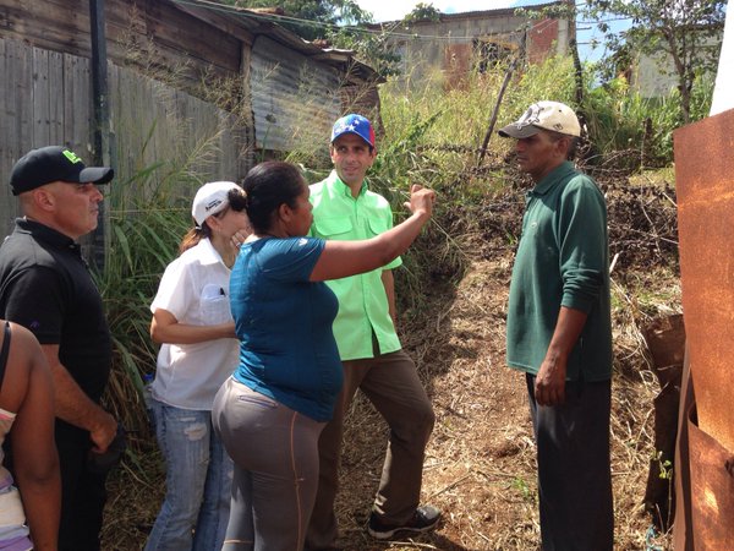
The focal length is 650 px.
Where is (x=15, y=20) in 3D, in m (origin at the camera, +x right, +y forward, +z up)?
(-2.91, 5.37, 2.11)

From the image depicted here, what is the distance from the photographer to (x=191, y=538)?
9.36 ft

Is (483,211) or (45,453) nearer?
(45,453)

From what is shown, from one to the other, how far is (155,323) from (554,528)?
1.83 meters

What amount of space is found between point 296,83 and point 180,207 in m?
5.13

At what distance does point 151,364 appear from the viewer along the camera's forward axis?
381 cm

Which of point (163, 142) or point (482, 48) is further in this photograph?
point (482, 48)

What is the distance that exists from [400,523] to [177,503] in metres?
1.18

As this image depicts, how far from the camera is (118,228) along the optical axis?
13.3 ft

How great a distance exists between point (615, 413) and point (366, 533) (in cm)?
170

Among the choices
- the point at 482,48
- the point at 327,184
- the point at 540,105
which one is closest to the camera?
the point at 540,105

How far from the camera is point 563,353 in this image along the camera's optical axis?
2.43 metres

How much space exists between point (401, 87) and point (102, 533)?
9.33 metres

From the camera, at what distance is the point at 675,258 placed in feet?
16.7

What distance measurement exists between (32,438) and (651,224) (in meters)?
4.86

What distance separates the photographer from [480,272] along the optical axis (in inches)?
225

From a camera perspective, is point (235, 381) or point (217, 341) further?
point (217, 341)

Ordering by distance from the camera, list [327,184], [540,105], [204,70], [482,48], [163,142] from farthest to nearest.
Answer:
[482,48], [204,70], [163,142], [327,184], [540,105]

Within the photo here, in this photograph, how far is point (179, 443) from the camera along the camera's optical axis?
2.73 m

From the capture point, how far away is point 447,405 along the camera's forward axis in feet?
14.8

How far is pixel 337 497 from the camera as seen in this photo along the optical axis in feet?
12.7

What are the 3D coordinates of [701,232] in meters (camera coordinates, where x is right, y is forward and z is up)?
(0.89, 1.73, 0.12)

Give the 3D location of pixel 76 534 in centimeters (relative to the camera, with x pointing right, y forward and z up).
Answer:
(-118, 264, -105)
